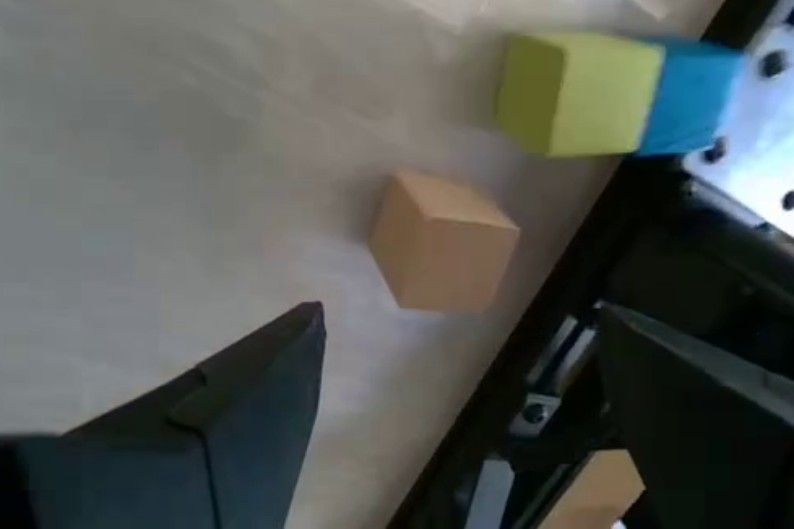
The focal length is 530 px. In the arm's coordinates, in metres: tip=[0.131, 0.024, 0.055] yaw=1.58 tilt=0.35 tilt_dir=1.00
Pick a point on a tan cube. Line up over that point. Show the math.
Tan cube: pixel (442, 244)
Going straight down, the gripper lands at: (411, 229)
Error right in the picture ≈ 0.008 m
Error up in the picture ≈ -0.003 m
Picture right, in the arm's axes = (cos(yaw), sin(yaw)) = (cos(1.58), sin(1.58)) = (-0.009, 1.000)
Picture up, in the arm's axes = (-sin(yaw), cos(yaw)) = (-1.000, -0.009)
Move = error right × picture right + error up × picture up = 0.008 × (-0.009, 1.000) + (-0.003) × (-1.000, -0.009) = (0.003, 0.008) m
New position = tip + move = (0.131, 0.024) + (0.003, 0.008) = (0.134, 0.032) m
Length of the move = √(0.003² + 0.008²) = 0.009 m
Lined up to begin with (within 0.02 m)? 0.009 < 0.02, so yes
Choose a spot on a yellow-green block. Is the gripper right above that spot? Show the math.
Yellow-green block: pixel (578, 77)
Going straight down, the gripper lands at: (411, 229)
Error right in the picture ≈ 0.043 m
Error up in the picture ≈ 0.039 m
Picture right, in the arm's axes = (cos(yaw), sin(yaw)) = (cos(1.58), sin(1.58)) = (-0.009, 1.000)
Picture up, in the arm's axes = (-sin(yaw), cos(yaw)) = (-1.000, -0.009)
Move = error right × picture right + error up × picture up = 0.043 × (-0.009, 1.000) + 0.039 × (-1.000, -0.009) = (-0.039, 0.043) m
New position = tip + move = (0.131, 0.024) + (-0.039, 0.043) = (0.092, 0.067) m
Length of the move = √((-0.039)² + 0.043²) = 0.058 m
Lined up (within 0.02 m)? 0.058 ≥ 0.02, so no
